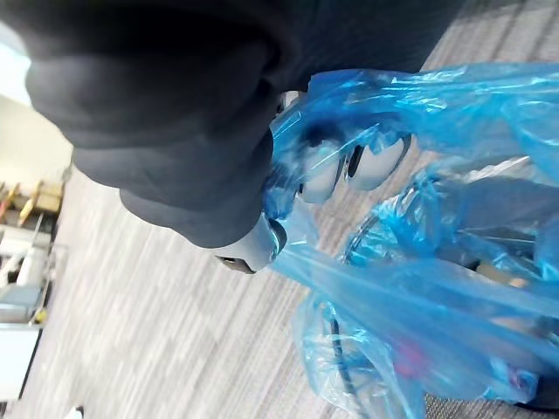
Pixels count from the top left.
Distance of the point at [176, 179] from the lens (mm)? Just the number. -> 64
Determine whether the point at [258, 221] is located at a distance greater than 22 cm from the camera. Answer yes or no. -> No.
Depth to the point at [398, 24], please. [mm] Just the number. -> 67
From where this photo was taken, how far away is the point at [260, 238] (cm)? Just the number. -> 10.2
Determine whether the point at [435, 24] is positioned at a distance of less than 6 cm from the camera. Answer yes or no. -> No.
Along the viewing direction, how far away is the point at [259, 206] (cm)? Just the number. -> 9.0
